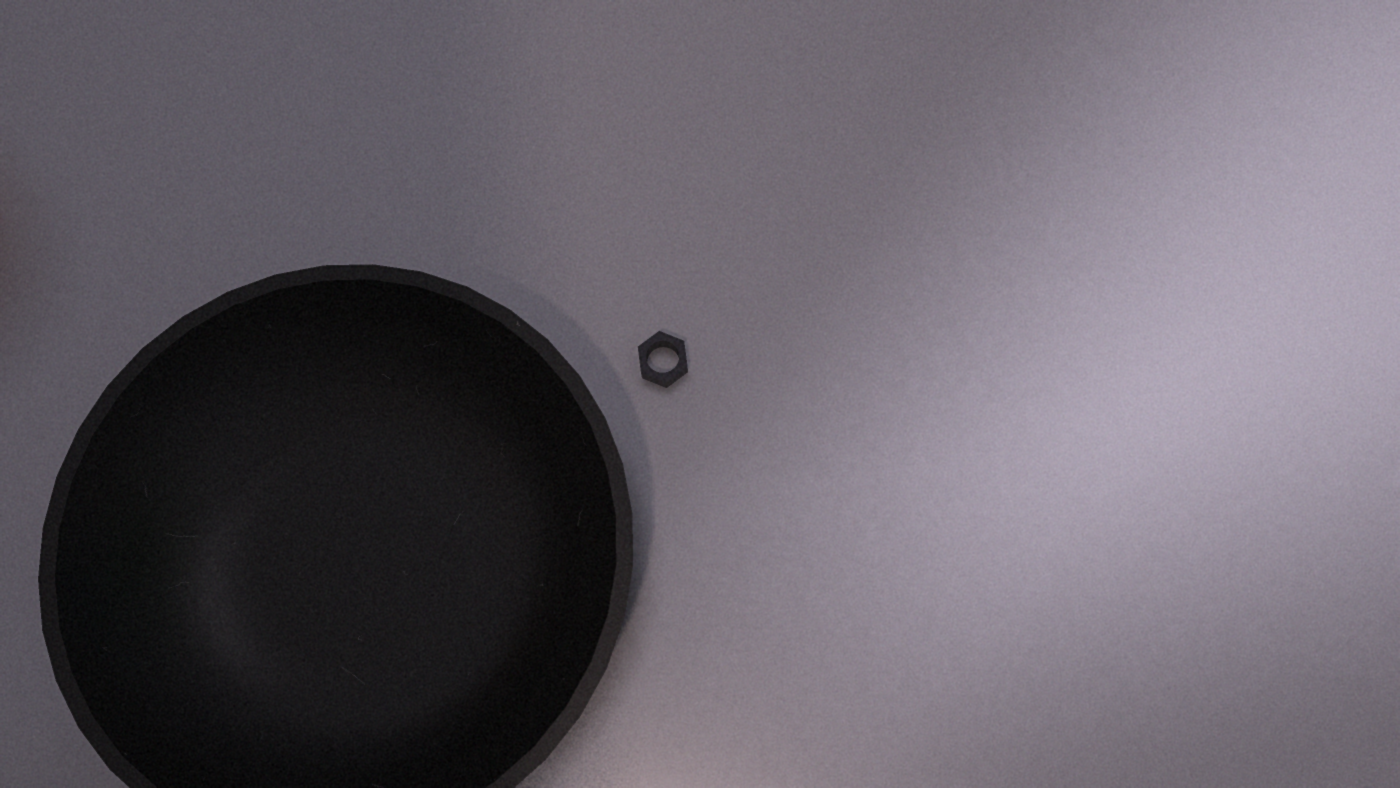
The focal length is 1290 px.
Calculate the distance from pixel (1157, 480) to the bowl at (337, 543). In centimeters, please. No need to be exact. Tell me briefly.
I get 17 cm.
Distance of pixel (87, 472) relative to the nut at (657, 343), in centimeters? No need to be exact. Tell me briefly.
I get 11 cm.
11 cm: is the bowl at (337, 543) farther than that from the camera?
Yes.
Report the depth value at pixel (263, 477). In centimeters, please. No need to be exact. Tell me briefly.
Somewhere near 26 cm.
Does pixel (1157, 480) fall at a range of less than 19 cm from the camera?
No.
